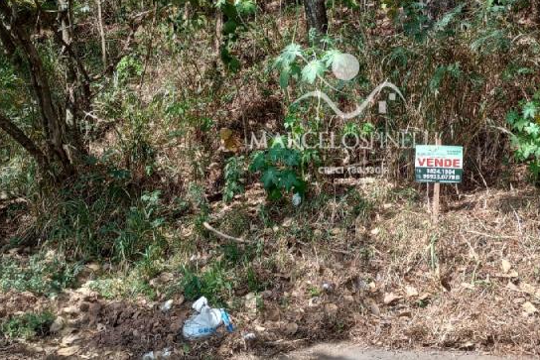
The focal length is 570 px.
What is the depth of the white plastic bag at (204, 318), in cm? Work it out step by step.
Endpoints: (182, 327), (233, 327)
Real size ≈ 29.3 cm
Size in pixels = 233 - 182 = 51 px
Depth = focal length · real size / size in pixels = 570 · 29.3 / 51 = 327.5 cm
